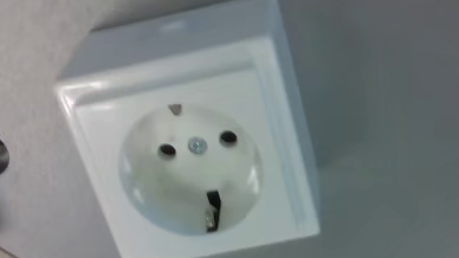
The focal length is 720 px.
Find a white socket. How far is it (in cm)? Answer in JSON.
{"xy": [182, 107], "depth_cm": 20.5}
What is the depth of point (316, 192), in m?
0.23
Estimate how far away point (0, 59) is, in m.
0.24
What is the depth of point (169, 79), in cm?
19.0
